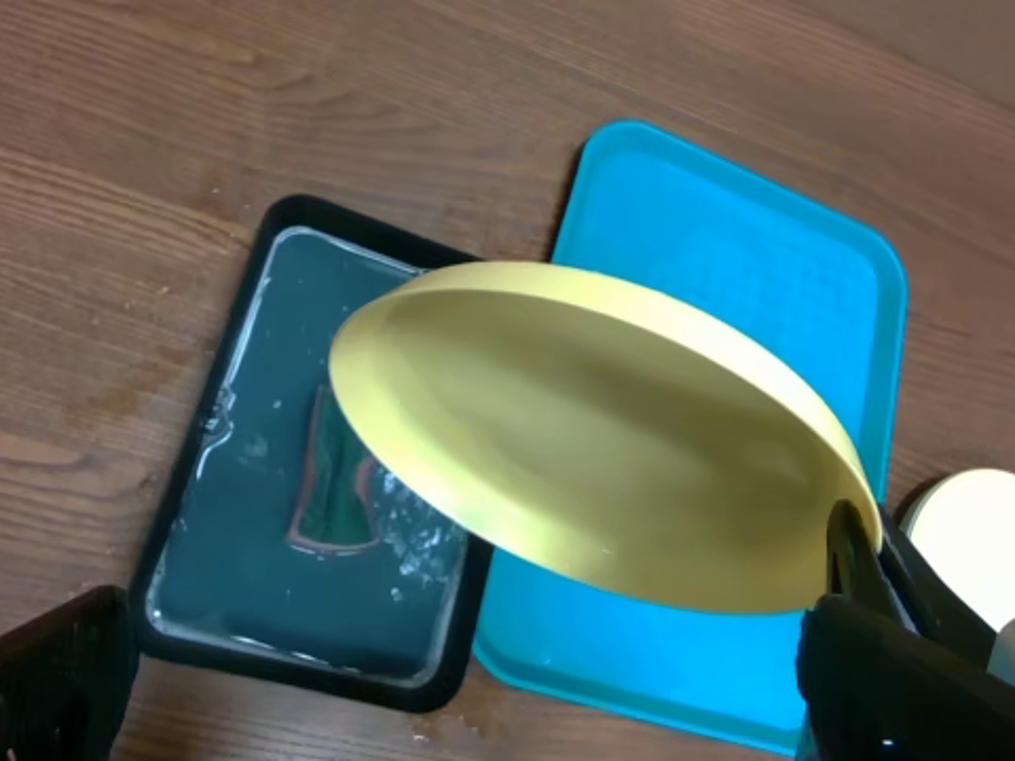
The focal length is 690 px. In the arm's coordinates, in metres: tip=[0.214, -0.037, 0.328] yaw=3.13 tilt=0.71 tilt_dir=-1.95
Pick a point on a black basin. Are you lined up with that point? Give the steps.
Black basin: at (248, 527)
Going straight down, the gripper lands at: (296, 544)
Error right in the picture ~ -0.028 m
Error up in the picture ~ 0.009 m
Picture right, in the arm's axes = (cos(yaw), sin(yaw)) = (cos(3.13), sin(3.13)) = (-1.000, 0.012)
Picture up, in the arm's axes = (-sin(yaw), cos(yaw)) = (-0.012, -1.000)
Move = error right * picture right + error up * picture up = -0.028 * (-1.000, 0.012) + 0.009 * (-0.012, -1.000) = (0.028, -0.009) m
Goal = tip + move = (0.214, -0.037) + (0.028, -0.009) = (0.242, -0.046) m
Length of the move = sqrt(0.028**2 + (-0.009)**2) = 0.029 m
Lined up (within 0.02 m)? 0.029 >= 0.02, so no
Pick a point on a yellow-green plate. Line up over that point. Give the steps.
Yellow-green plate: at (595, 432)
Going straight down, the gripper lands at: (296, 544)
Error right in the picture ~ 0.087 m
Error up in the picture ~ 0.046 m
Picture right, in the arm's axes = (cos(yaw), sin(yaw)) = (cos(3.13), sin(3.13)) = (-1.000, 0.012)
Picture up, in the arm's axes = (-sin(yaw), cos(yaw)) = (-0.012, -1.000)
Move = error right * picture right + error up * picture up = 0.087 * (-1.000, 0.012) + 0.046 * (-0.012, -1.000) = (-0.088, -0.045) m
Goal = tip + move = (0.214, -0.037) + (-0.088, -0.045) = (0.126, -0.082) m
Length of the move = sqrt((-0.088)**2 + (-0.045)**2) = 0.099 m
Lined up already (within 0.02 m)? 0.099 >= 0.02, so no
